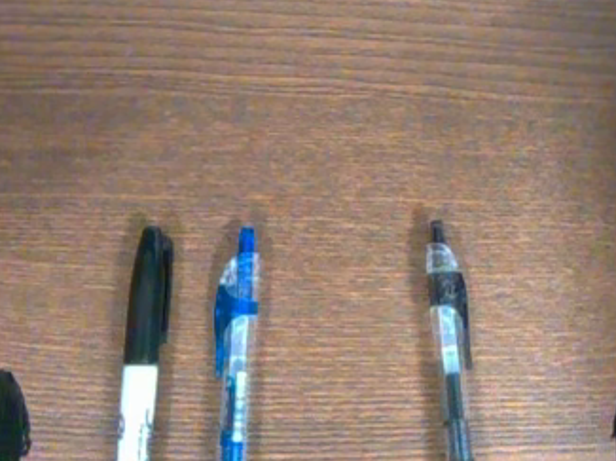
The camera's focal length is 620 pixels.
If the black-capped marker at [144, 355] were packed so it is in the same image column as the dark slim pen at [450, 346], would that mean pushing it right?
Yes.
Which vertical line of a 3x3 composition grid lies farther from the dark slim pen at [450, 346]: left or right?
Left.
